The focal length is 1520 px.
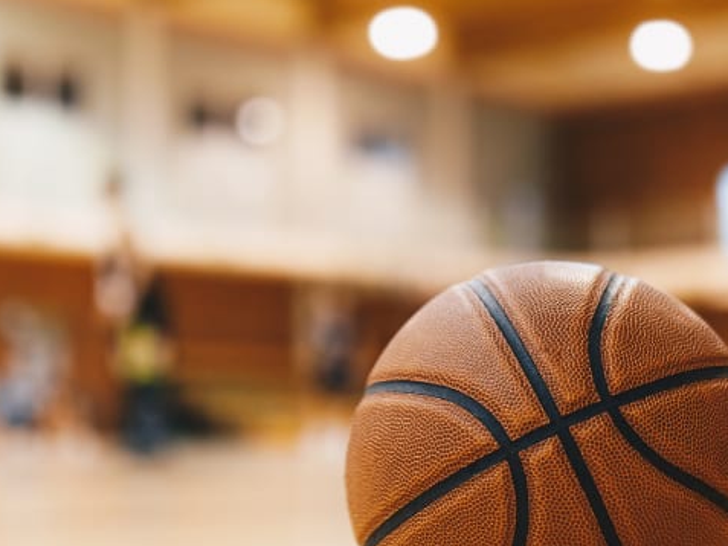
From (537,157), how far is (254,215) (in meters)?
6.50

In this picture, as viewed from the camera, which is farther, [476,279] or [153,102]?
[153,102]

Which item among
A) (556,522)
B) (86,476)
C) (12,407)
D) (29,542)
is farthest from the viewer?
(12,407)

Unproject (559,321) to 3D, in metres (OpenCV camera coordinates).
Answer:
(0.24, 0.06, 1.83)

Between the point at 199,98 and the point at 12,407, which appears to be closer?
the point at 12,407

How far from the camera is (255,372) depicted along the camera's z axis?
2078 centimetres

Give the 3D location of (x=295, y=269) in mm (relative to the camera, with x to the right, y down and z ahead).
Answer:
(-916, -51, 20160)

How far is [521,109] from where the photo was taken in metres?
24.6

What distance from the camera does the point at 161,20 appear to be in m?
19.2

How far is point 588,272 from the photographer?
1.91 meters

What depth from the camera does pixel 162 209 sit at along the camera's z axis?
62.4ft

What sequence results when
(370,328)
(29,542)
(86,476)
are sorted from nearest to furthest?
(29,542), (86,476), (370,328)

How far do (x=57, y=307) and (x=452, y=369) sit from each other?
17.6 metres

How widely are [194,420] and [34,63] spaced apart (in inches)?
187

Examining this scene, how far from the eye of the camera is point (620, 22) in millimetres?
19740

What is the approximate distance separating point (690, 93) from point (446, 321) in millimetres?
22640

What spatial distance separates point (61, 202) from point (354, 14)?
4893mm

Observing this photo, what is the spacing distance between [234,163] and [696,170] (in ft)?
26.1

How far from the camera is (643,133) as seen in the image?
964 inches

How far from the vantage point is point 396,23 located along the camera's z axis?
1905 cm

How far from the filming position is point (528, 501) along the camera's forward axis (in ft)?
5.71

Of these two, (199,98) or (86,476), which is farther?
(199,98)

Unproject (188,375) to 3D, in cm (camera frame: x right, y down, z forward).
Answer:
(-229, 134, 1972)
